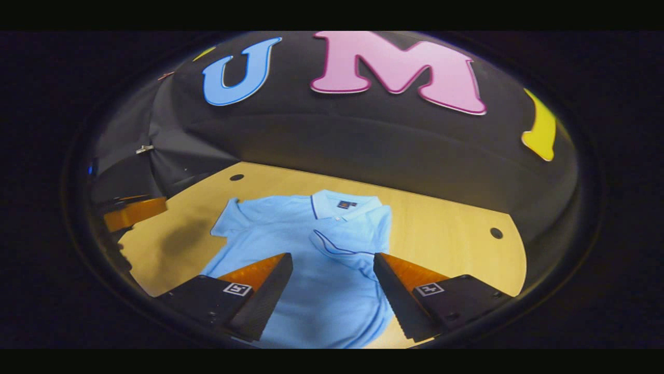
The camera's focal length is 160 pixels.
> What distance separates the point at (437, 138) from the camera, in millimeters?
268 mm.
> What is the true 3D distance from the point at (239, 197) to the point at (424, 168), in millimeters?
532 mm.
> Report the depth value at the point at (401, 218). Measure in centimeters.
37.1 cm.
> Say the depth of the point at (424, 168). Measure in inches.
14.0 in.
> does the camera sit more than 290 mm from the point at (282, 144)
Yes.
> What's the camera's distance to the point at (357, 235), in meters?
0.315 m.
